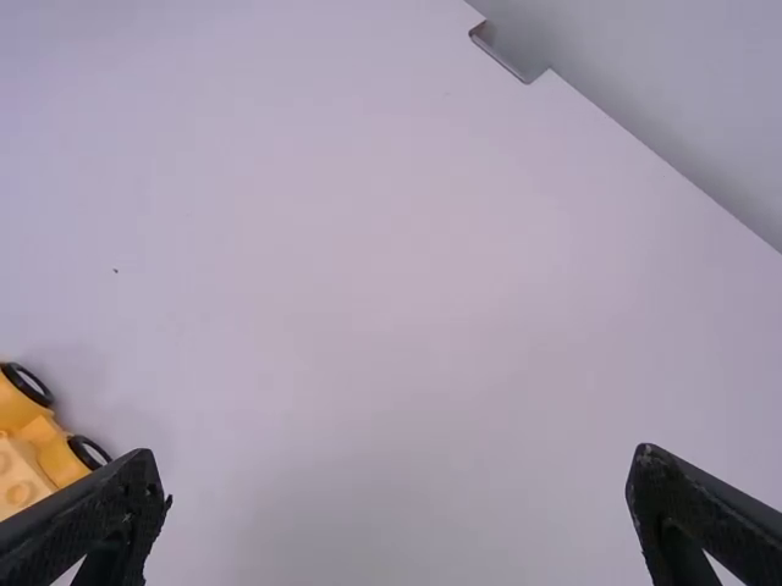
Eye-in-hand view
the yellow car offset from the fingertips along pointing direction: 8.1 centimeters.
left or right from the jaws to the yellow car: Left.
